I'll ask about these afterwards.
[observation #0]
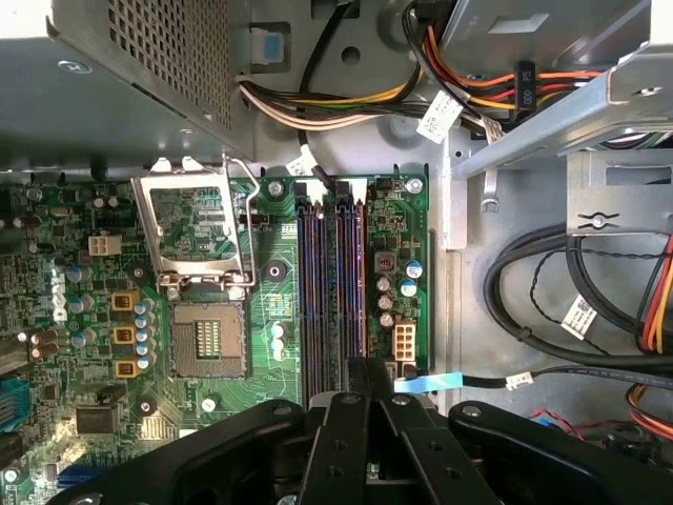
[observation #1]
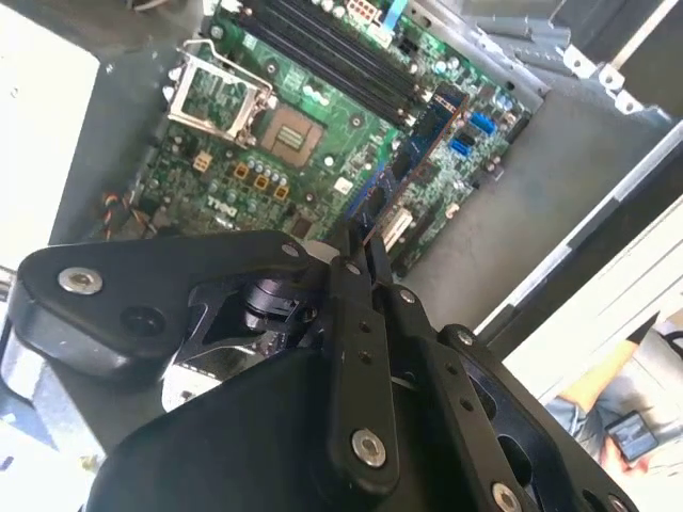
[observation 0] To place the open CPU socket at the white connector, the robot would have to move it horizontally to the right in the image.
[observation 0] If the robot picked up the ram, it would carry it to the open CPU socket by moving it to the left in the frame.
